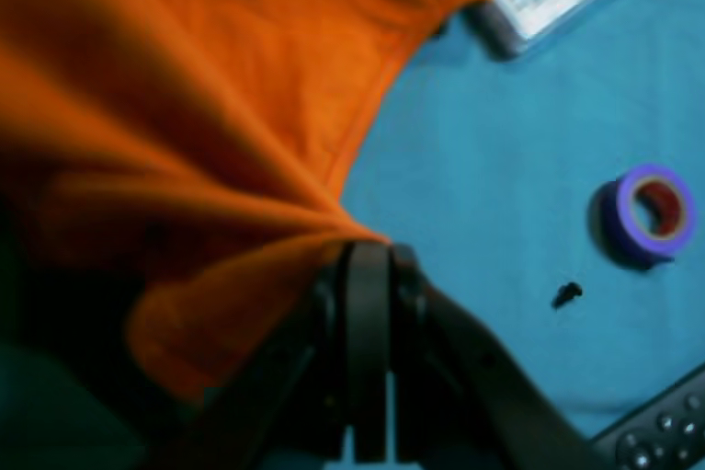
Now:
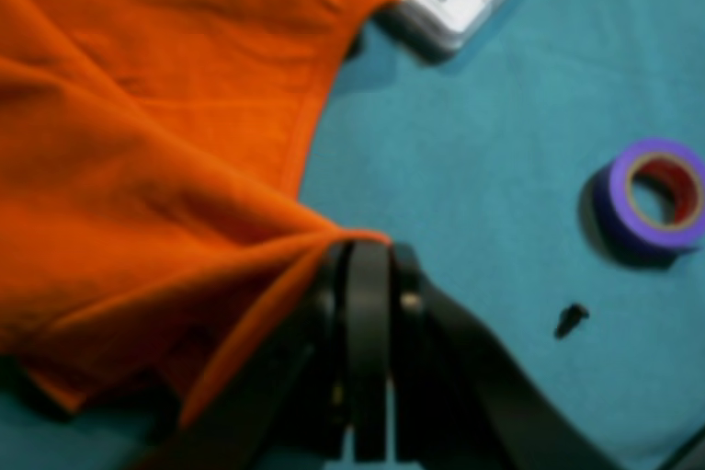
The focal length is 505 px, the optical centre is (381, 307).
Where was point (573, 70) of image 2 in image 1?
[603, 93]
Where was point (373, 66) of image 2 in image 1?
[451, 48]
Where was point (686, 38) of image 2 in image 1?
[694, 89]
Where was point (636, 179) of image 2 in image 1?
[637, 196]
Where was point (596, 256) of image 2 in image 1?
[594, 249]
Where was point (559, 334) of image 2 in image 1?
[555, 304]
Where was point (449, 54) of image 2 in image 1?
[514, 54]
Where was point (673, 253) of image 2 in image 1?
[653, 259]
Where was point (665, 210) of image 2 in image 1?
[653, 224]
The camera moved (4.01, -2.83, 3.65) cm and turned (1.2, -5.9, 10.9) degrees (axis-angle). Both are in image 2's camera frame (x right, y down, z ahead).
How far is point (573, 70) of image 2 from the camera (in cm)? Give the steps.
In image 1: (603, 93)
Lens distortion: small
Without the rotation = (603, 93) rotated by (-1.2, 5.9, -10.9) degrees = (619, 51)
Shift in x = 619 - 573 = 46 px
Pixels from centre = 619 - 381 = 238 px
Depth = (focal length * move right - pixels from centre * move ahead) / shift = (505 * 4.01 - 238 * 3.65) / 46 = (2025.05 - 868.7) / 46 = 1156.35 / 46 = 25.1 cm
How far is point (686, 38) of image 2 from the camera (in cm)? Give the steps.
In image 1: (694, 89)
Lens distortion: small
Without the rotation = (694, 89) rotated by (-1.2, 5.9, -10.9) degrees = (717, 24)
Shift in x = 717 - 686 = 31 px
Pixels from centre = 717 - 381 = 336 px
Depth = (focal length * move right - pixels from centre * move ahead) / shift = (505 * 4.01 - 336 * 3.65) / 31 = (2025.05 - 1226.4) / 31 = 798.65 / 31 = 25.8 cm
